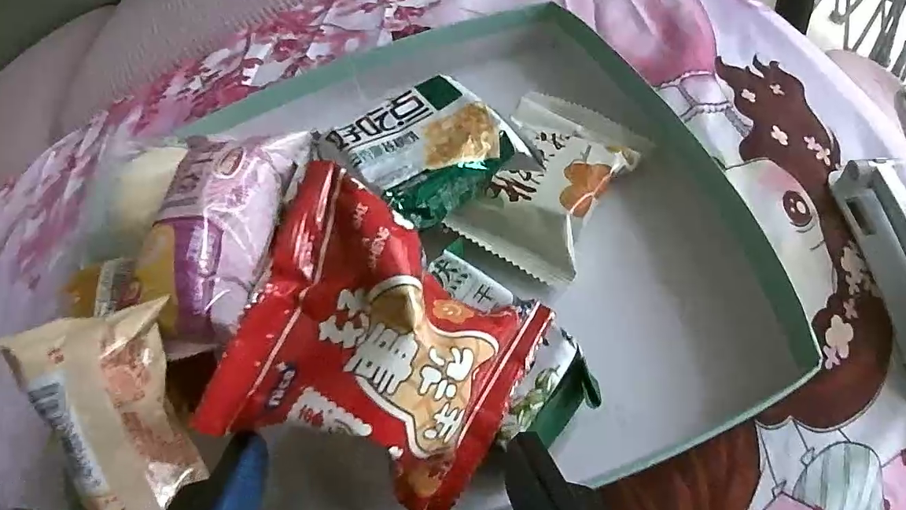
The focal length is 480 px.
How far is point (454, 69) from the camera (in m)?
0.250
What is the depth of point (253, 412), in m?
0.112
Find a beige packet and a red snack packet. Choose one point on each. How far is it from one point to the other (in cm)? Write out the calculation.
Beige packet: at (528, 216), depth ≈ 17.2 cm
Red snack packet: at (353, 340), depth ≈ 11.0 cm
Difference across the image ≈ 7.4 cm
Depth difference = 17.2 - 11.0 = 6.2 cm
Straight-line distance = √(difference across the image² + depth difference²) = √(7.4² + 6.2²) = 9.7 cm
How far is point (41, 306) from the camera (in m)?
0.265
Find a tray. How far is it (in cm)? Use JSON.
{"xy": [685, 315], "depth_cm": 15.5}
